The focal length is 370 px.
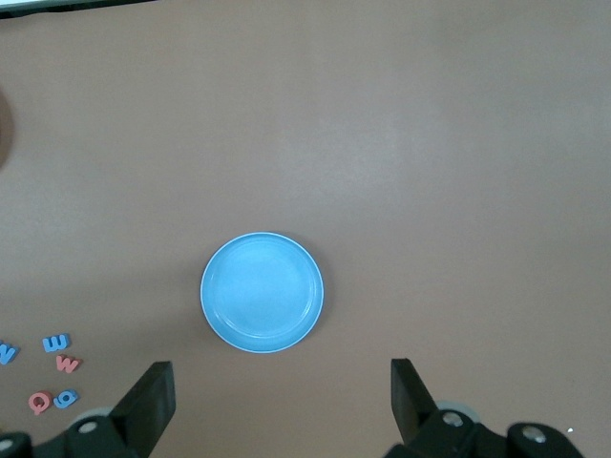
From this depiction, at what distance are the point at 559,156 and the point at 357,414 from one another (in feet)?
1.838

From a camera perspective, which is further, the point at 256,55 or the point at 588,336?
the point at 588,336

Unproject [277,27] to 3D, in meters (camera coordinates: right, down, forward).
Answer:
(-0.049, -0.328, 0.591)

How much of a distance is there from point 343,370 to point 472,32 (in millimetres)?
602

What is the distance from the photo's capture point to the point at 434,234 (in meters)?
0.620

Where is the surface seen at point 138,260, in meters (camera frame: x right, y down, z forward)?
(-0.279, 0.049, 0.608)

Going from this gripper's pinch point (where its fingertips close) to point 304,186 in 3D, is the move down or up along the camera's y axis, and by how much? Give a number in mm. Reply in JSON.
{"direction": "up", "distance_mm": 132}

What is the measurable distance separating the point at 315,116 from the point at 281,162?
0.093m

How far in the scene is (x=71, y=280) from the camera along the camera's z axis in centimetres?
60.6

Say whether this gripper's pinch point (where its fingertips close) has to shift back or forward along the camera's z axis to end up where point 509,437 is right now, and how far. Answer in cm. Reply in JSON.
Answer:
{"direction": "back", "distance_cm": 6.5}

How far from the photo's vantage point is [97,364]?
61.6cm

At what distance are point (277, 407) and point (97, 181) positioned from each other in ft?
1.585

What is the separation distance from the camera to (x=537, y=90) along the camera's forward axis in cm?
60.9

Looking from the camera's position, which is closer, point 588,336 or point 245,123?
point 245,123

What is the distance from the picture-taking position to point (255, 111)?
59.9 centimetres

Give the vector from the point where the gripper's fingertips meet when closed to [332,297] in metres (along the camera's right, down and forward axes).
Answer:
(0.053, 0.053, 0.459)

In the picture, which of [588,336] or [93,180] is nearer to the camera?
[93,180]

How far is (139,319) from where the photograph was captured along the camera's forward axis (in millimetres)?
613

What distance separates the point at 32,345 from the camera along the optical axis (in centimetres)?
61.1

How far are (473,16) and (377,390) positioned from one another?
2.118ft

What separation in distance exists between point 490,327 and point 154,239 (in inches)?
23.16

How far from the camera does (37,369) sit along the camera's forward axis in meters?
0.614

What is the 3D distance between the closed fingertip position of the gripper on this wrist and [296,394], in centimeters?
51.7

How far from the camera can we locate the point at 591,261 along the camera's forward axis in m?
0.631

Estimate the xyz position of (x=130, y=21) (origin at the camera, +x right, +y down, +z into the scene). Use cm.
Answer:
(-28.3, -33.4, 58.4)
